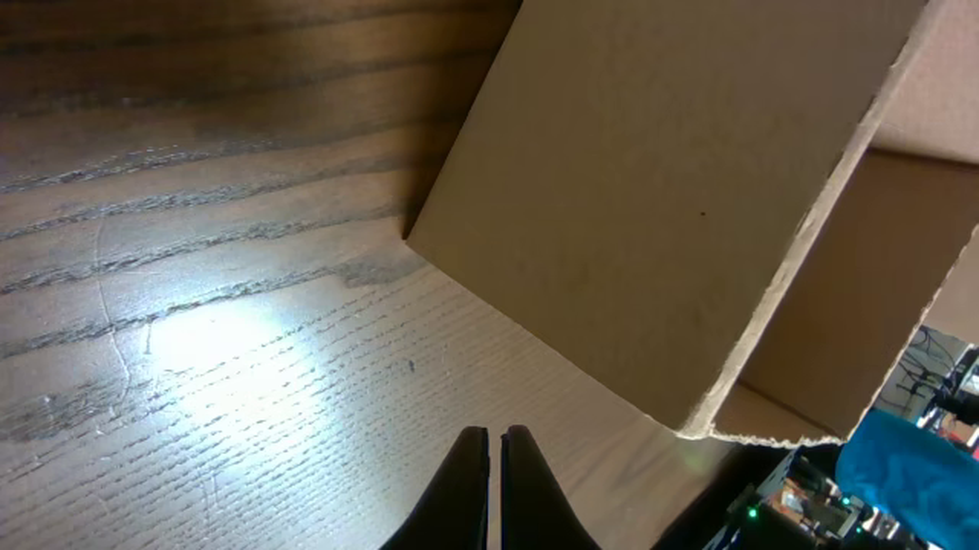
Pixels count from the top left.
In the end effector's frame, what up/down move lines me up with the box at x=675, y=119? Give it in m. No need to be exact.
It's 0.06 m up in the gripper's frame.
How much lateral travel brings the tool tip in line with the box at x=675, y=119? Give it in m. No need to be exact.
0.04 m right, roughly.
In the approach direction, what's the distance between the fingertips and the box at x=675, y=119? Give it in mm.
37 mm.
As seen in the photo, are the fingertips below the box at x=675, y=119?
Yes.
